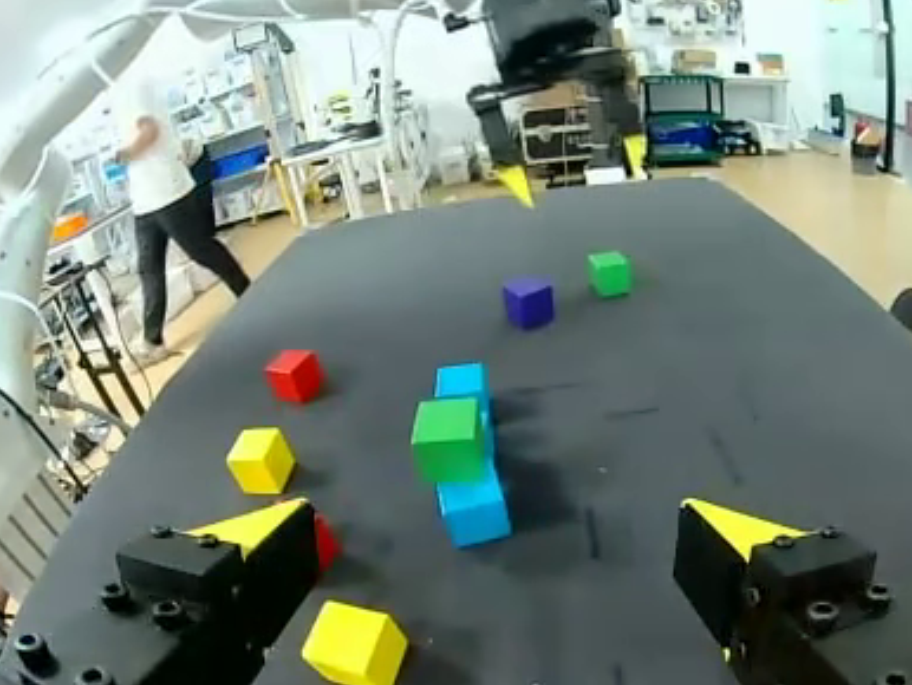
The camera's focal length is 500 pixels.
**Question:** If a scanner bar swept this photo starting at its right side, which would it pass over later, the red cube at x=296, y=379 or the purple cube at x=528, y=296?
Options: the red cube | the purple cube
**Answer:** the red cube

**Question:** Would the red cube at x=296, y=379 be on the right or left hand side of a person facing the camera head-on?
Options: right | left
**Answer:** right

**Question:** Suppose the image is rotated so its left edge becomes the top edge. Would the purple cube at x=528, y=296 be below or above the yellow cube at x=353, y=646?
Options: above | below
**Answer:** below

**Question:** With a dark bar growing down from the image's top, would the yellow cube at x=353, y=646 stay uncovered longer than the purple cube at x=528, y=296?
Options: yes | no
**Answer:** yes

